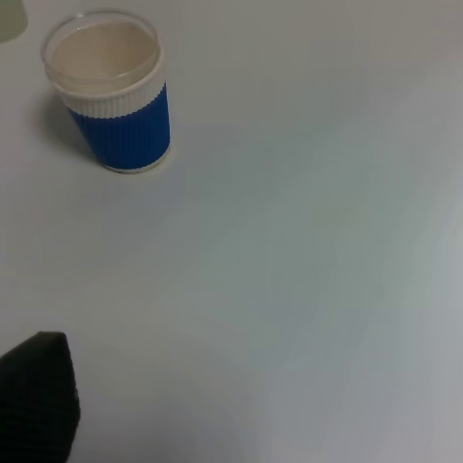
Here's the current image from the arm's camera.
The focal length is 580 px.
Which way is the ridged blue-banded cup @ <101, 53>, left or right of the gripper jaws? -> left
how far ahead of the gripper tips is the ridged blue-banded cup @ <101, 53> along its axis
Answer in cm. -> 30.9 centimetres
